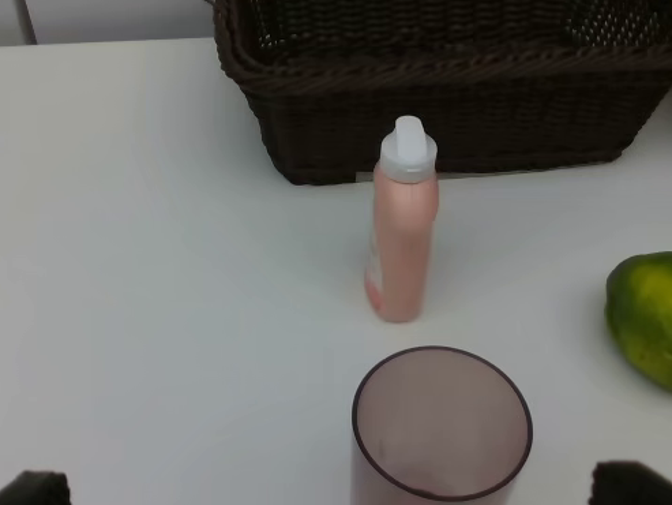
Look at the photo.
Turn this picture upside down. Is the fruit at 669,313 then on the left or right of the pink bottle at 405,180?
left
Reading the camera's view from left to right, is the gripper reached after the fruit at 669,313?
no
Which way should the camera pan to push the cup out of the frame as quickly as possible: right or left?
left
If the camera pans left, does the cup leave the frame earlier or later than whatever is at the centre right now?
earlier
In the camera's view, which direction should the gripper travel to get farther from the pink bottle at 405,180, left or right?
left
